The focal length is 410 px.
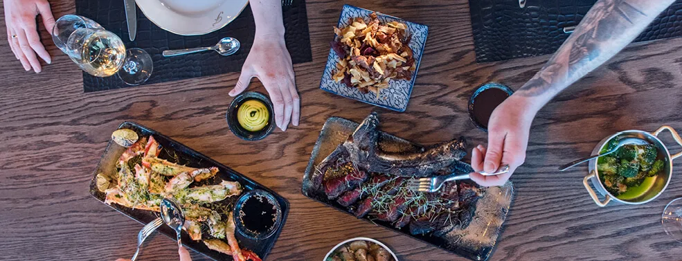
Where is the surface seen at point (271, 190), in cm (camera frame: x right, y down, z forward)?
(-39, 34, 231)

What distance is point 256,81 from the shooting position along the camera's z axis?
7.60 ft

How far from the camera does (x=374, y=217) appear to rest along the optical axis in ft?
7.43

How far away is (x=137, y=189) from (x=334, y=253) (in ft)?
3.65

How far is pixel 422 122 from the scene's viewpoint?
90.2 inches

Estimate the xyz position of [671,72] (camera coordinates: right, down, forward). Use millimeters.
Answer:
(1789, -315, 2242)

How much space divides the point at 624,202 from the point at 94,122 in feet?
9.47

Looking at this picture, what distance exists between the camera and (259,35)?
7.23 ft

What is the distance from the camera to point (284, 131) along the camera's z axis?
231 centimetres

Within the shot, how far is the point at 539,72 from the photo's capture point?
2.03m

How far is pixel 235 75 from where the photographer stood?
7.63 ft

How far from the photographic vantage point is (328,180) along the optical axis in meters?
2.27

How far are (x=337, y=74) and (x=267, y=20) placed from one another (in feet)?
1.52

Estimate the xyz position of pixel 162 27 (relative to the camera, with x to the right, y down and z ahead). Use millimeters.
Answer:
(-913, -527, 2115)

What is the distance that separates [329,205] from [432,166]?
1.97 feet

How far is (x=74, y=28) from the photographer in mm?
2160

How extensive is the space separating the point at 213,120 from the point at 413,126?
112cm

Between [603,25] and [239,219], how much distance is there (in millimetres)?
2025
